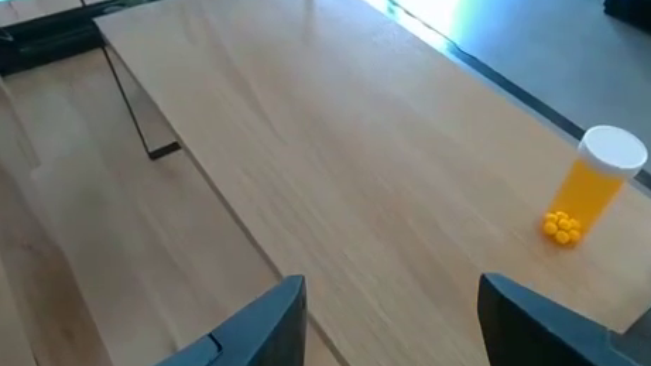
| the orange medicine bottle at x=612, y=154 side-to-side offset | Right 10 cm. |
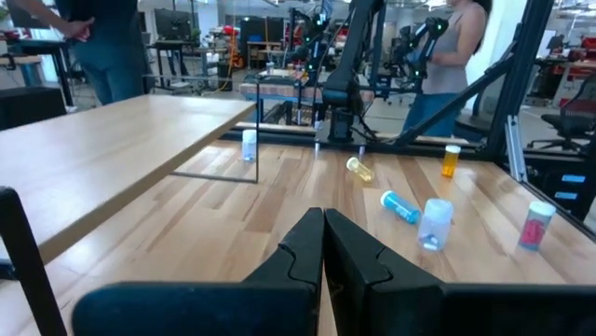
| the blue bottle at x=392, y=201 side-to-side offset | Right 13 cm. |
